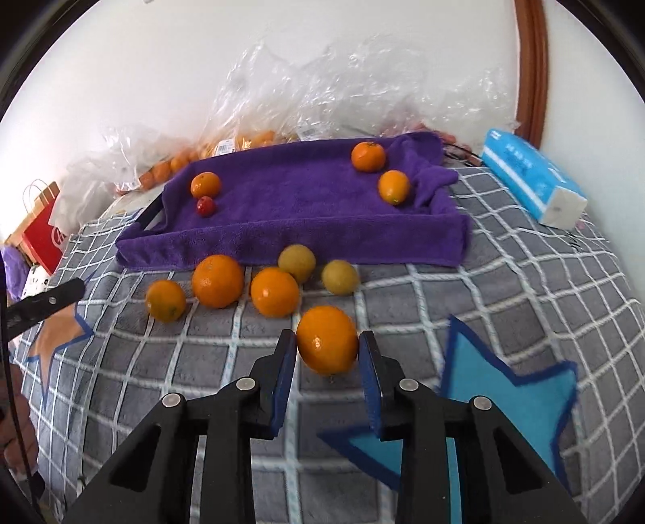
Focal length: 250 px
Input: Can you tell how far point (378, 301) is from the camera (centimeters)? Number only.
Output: 16.3
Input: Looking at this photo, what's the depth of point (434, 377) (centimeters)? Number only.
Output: 12.3
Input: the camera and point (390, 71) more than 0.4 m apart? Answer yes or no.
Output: No
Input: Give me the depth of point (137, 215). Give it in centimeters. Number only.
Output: 30.6
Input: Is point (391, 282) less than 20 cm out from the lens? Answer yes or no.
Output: Yes
